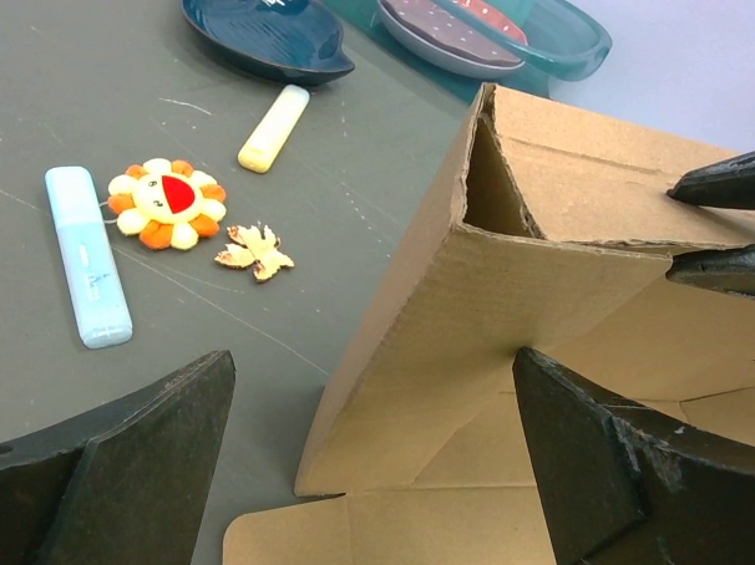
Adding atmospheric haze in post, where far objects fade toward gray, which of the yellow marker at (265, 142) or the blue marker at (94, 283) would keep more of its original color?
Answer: The blue marker
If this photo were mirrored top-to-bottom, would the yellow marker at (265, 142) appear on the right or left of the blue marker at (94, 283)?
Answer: Right
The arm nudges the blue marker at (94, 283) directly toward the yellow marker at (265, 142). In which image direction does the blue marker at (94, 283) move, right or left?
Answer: Right
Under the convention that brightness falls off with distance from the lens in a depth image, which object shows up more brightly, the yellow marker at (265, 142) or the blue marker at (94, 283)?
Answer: The blue marker
